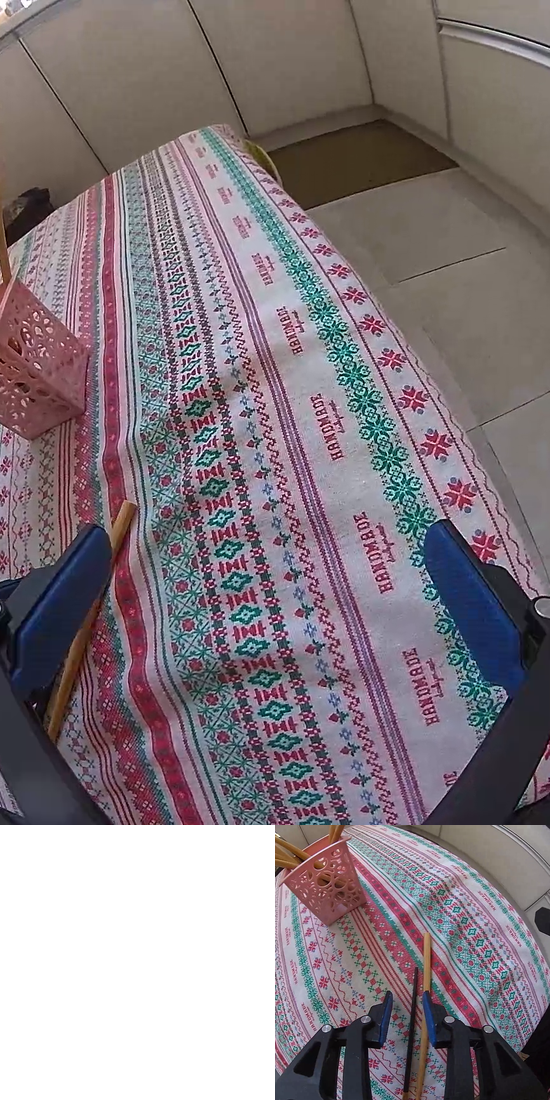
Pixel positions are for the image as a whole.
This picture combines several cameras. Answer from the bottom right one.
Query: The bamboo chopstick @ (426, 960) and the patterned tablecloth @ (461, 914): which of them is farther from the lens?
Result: the patterned tablecloth
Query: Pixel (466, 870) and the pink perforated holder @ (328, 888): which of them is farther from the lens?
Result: pixel (466, 870)
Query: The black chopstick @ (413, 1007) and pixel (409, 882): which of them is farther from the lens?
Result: pixel (409, 882)
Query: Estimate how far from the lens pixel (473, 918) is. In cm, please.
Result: I'd say 14.6 cm.
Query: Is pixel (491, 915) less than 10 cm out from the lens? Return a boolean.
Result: False
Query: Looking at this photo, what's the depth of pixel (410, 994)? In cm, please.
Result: It's roughly 12.3 cm from the lens.
